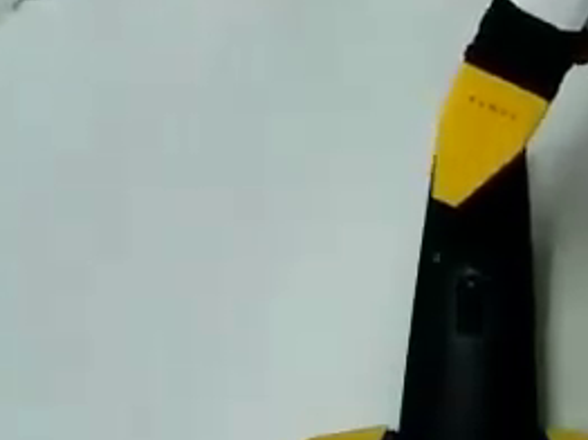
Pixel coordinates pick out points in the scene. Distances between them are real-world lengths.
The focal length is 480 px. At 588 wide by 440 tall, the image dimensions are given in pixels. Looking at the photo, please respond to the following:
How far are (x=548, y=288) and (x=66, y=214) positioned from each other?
0.25 m

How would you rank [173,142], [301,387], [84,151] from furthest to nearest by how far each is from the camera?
[84,151]
[173,142]
[301,387]

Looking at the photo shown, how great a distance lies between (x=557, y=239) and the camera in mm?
152

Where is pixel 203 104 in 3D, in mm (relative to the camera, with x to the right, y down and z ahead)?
(-58, -67, 282)

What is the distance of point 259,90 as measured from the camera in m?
0.27

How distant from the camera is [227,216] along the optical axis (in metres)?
0.21

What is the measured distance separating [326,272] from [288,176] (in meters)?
0.06

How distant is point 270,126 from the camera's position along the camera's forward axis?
9.67 inches

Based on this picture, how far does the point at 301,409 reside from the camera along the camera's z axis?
143 mm

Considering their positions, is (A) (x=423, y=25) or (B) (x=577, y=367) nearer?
(B) (x=577, y=367)

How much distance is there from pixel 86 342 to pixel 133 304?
0.03 meters

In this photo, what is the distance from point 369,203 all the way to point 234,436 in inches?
4.10

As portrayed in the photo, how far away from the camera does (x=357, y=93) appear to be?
0.24 m

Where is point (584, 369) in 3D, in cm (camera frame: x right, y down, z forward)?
(8.4, 4.8, 11.9)

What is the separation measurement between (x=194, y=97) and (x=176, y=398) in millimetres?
190

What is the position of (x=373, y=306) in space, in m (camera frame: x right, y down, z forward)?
(0.026, 0.029, 0.159)

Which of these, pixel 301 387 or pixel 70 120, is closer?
pixel 301 387

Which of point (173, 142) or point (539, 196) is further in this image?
point (173, 142)

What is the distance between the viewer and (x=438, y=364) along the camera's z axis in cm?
12.1

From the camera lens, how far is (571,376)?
0.12 m

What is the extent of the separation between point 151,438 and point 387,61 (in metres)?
0.22

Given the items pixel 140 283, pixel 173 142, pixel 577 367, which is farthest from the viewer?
pixel 173 142

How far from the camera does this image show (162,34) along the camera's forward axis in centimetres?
39.0
